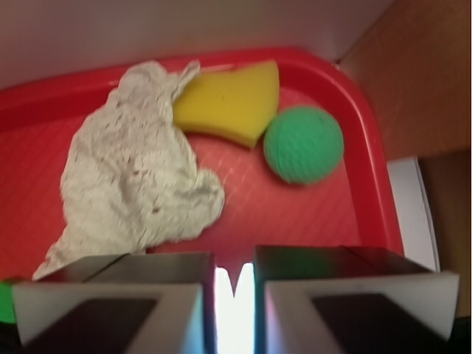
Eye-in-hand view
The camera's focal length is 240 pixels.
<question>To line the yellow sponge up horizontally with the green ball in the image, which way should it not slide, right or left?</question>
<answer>Left.</answer>
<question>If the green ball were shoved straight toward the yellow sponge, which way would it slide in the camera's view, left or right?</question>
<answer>Left.</answer>
